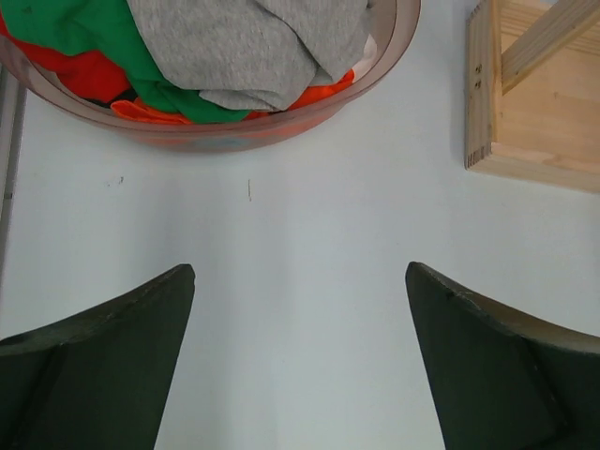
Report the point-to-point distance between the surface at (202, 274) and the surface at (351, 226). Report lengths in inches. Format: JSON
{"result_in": 6.9}

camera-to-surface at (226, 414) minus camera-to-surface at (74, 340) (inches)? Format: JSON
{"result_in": 11.4}

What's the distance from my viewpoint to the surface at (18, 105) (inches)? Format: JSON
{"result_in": 15.8}

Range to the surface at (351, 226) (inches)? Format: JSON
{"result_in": 16.8}

